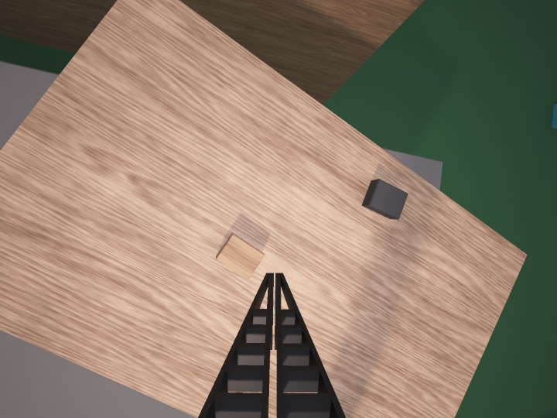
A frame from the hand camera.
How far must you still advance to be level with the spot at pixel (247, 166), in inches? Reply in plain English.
Measured along the approach axis, the fingertips are short of the spot at pixel (247, 166) by 9.2 in.
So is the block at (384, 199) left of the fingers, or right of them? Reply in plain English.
To grasp the block at (384, 199), the jaws have to slide right.
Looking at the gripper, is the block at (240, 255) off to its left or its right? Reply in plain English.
In the photo, the block at (240, 255) is found to the left of the gripper.
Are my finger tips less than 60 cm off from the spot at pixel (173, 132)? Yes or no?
yes
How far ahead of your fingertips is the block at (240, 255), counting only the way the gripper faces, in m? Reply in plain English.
The forward offset of the block at (240, 255) from the gripper's fingertips along the gripper's pointing direction is 0.176 m.
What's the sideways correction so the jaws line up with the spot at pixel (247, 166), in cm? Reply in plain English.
The lateral move that lines the hand up with the spot at pixel (247, 166) is 3.5 cm to the left.
